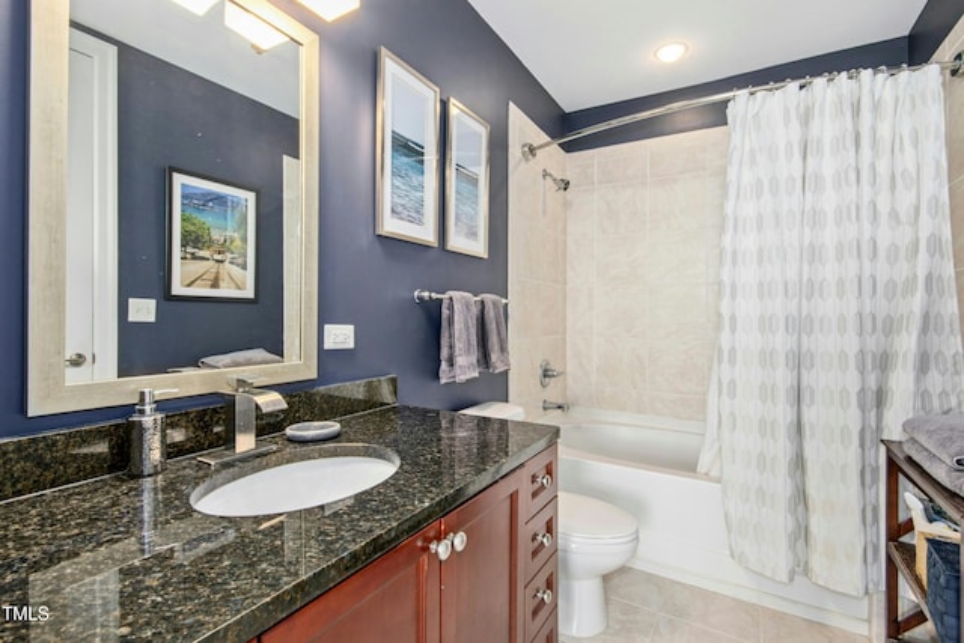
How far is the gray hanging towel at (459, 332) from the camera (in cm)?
173.1
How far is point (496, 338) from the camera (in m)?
1.912
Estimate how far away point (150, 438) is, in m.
0.842
